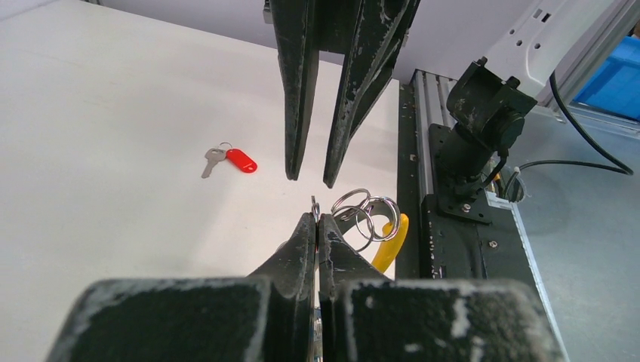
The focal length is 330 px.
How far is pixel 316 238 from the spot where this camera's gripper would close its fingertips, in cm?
3.3

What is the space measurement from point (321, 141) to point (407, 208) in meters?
0.157

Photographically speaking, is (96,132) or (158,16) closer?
(96,132)

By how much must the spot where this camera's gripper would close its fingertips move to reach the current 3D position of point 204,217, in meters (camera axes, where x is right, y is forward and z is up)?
(-0.125, 0.200, -0.019)

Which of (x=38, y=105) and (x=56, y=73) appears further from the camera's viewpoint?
(x=56, y=73)

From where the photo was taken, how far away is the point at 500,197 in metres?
0.453

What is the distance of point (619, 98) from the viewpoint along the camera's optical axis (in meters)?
0.698

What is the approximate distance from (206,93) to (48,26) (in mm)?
335

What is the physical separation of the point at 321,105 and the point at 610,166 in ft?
1.708

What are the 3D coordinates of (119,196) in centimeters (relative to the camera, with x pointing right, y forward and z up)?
(-21.9, 34.9, -1.4)

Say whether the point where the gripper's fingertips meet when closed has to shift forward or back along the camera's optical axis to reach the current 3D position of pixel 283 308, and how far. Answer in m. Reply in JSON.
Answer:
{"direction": "back", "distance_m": 0.108}

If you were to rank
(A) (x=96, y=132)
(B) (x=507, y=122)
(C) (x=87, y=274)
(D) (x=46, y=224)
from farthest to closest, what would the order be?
(A) (x=96, y=132)
(B) (x=507, y=122)
(D) (x=46, y=224)
(C) (x=87, y=274)

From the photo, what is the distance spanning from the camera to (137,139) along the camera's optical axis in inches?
16.35

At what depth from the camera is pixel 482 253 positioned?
0.374 metres

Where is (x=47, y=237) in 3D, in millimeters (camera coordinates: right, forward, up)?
(-259, 302, -51)

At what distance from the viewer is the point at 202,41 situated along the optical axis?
630 millimetres

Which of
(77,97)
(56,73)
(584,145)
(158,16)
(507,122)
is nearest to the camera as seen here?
(507,122)

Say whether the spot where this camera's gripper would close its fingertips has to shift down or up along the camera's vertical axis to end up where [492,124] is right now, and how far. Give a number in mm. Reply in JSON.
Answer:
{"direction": "up", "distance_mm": 85}

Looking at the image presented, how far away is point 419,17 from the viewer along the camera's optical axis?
2.076ft

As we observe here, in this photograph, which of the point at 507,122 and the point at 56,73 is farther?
the point at 56,73

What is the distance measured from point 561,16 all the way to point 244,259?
392mm

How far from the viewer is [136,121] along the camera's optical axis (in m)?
0.438

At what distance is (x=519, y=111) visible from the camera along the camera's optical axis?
0.364m

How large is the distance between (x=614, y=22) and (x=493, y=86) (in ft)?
1.377

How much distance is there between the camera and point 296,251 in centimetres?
9.9

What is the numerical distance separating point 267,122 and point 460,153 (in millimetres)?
275

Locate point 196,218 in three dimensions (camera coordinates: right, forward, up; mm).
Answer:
(-135, 347, -37)
